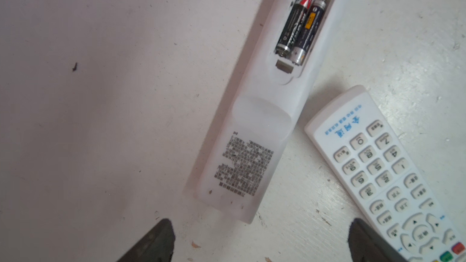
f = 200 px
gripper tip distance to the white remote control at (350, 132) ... 3.4 inches
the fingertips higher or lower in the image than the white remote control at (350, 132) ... lower
